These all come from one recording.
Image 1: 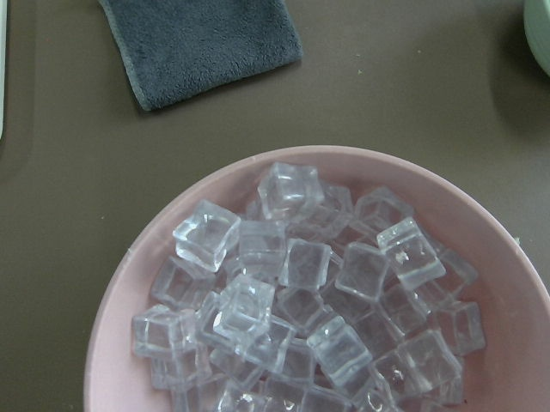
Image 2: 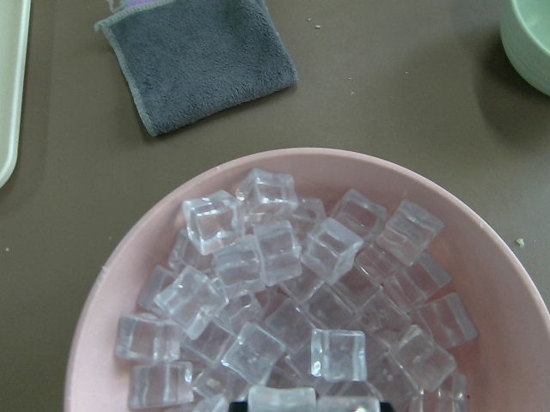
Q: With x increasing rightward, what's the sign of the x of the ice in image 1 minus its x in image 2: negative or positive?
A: positive
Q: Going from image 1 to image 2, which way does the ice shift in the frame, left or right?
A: left
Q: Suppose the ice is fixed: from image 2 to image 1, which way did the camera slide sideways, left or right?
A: left
